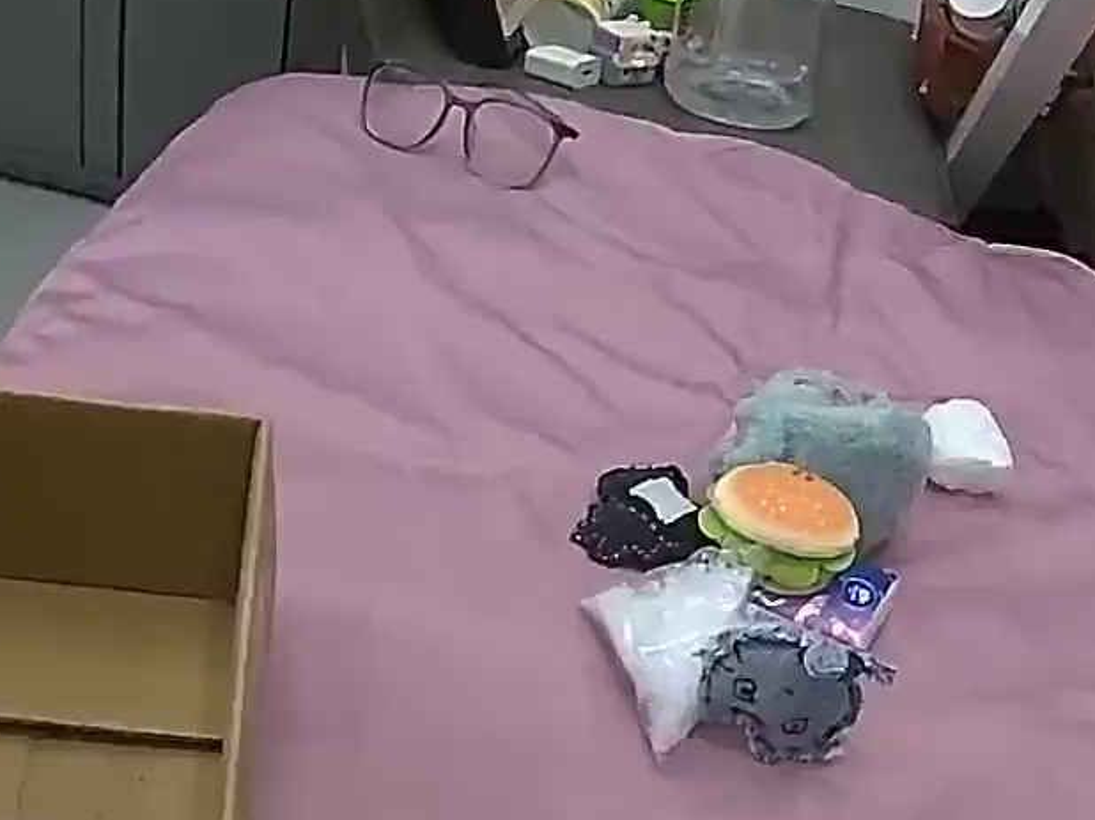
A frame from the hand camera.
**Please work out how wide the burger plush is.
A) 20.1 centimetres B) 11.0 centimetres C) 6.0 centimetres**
C

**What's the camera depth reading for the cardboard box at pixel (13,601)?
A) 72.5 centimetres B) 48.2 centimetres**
B

